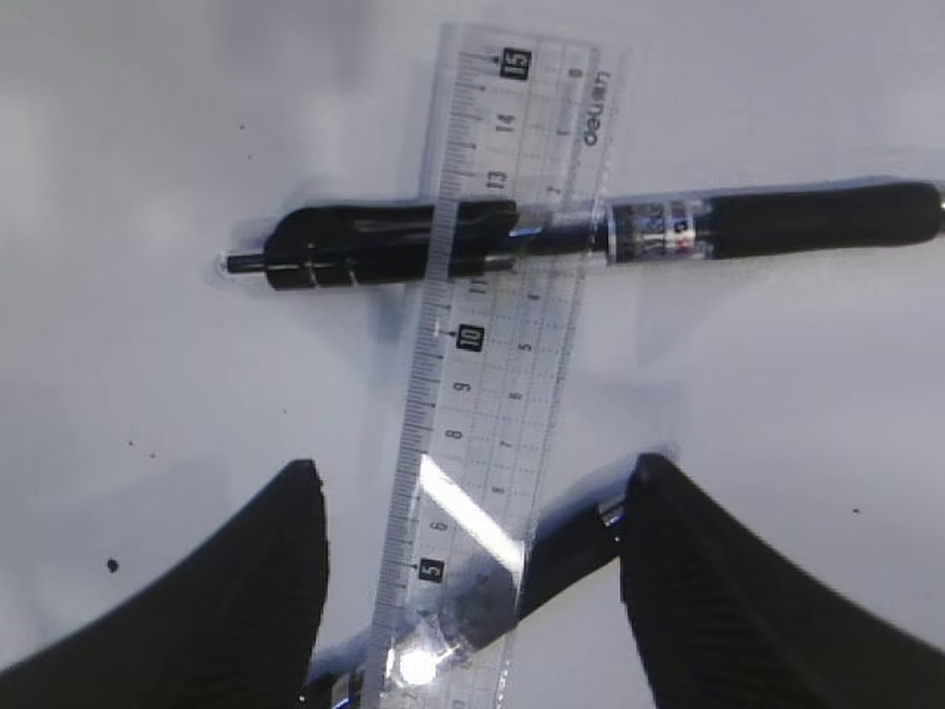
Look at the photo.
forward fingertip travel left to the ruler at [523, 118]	3.7 cm
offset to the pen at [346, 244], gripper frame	2.3 cm left; 3.0 cm up; 3.3 cm forward
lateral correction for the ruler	1.1 cm right
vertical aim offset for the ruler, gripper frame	5.3 cm up
